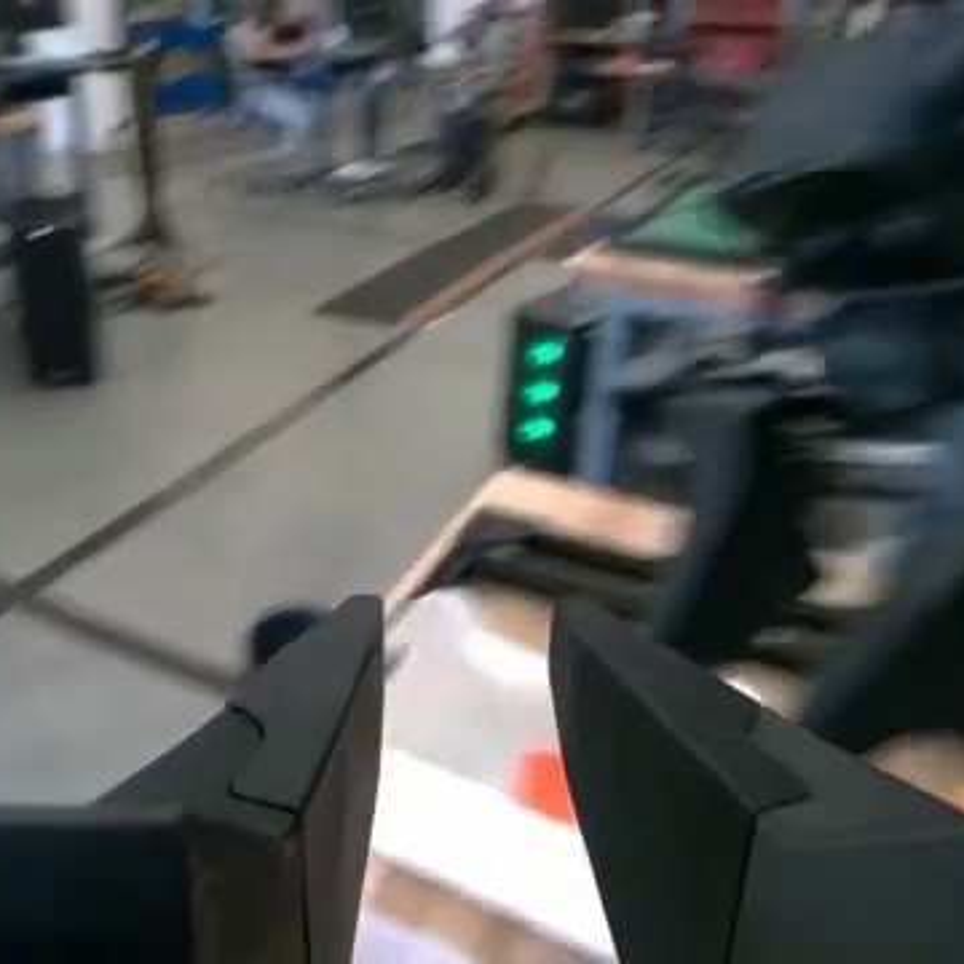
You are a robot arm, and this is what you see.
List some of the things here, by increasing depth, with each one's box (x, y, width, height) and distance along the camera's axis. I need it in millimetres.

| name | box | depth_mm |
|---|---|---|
| wooden workbench | [565, 241, 206, 75] | 1539 |
| black computer tower | [498, 289, 99, 188] | 2401 |
| black computer tower | [11, 198, 88, 190] | 3061 |
| dark floor mat | [319, 204, 262, 120] | 4283 |

